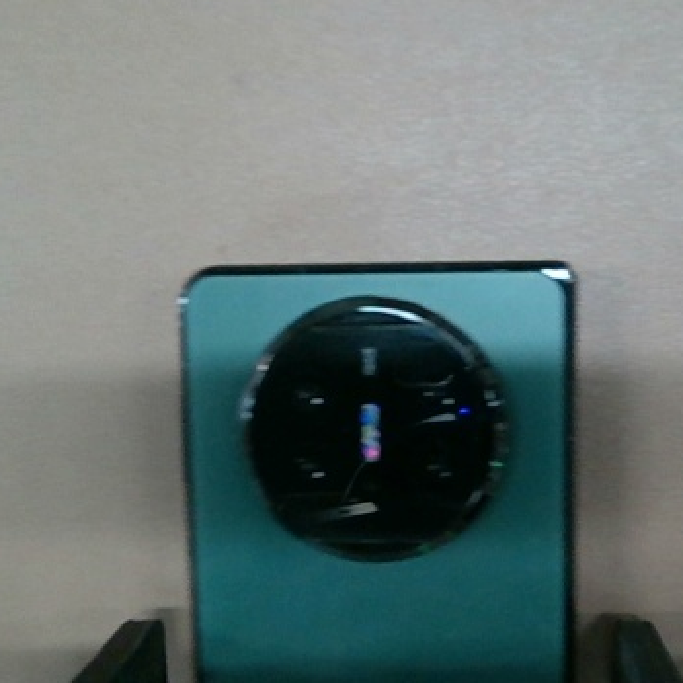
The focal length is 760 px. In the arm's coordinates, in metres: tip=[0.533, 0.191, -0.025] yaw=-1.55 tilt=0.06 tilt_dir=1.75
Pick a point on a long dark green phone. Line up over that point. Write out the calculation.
Long dark green phone: at (377, 658)
Going straight down, the gripper lands at: (389, 637)
Gap right in the image ≈ 0.001 m
Gap up in the image ≈ 0.010 m, after correcting for the viewing angle (in raw pixels, the point is below the landing spot)
Image right, in the arm's axes = (cos(yaw), sin(yaw)) = (cos(-1.55), sin(-1.55)) = (0.021, -1.000)
Image up, in the arm's axes = (-sin(yaw), cos(yaw)) = (1.000, 0.021)
Move = gap right * image right + gap up * image up = 0.001 * (0.021, -1.000) + 0.010 * (1.000, 0.021) = (0.010, -0.001) m
Goal = tip + move = (0.533, 0.191) + (0.010, -0.001) = (0.543, 0.190) m
Length of the move = sqrt(0.010^2 + (-0.001)^2) = 0.010 m
Lined up before moving (within 0.02 m)? 0.010 < 0.02, so yes
